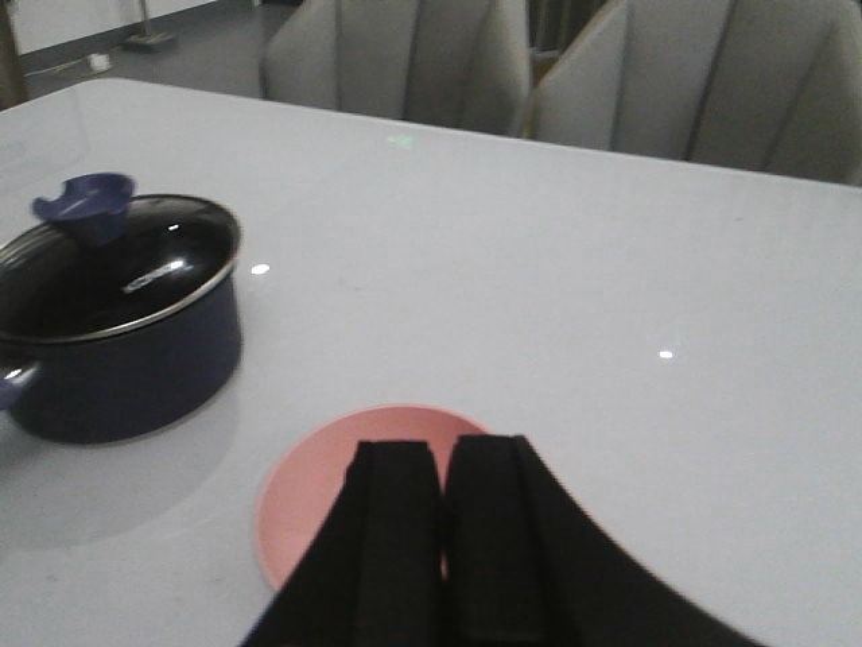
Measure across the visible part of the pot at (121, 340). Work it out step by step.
Actual size ≈ 17.1 cm
Edge pixels: (120, 175), (120, 438)
Size in the image = 438 − 175 = 263 px
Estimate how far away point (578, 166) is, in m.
0.812
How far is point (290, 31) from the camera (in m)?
1.160
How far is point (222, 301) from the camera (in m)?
0.435
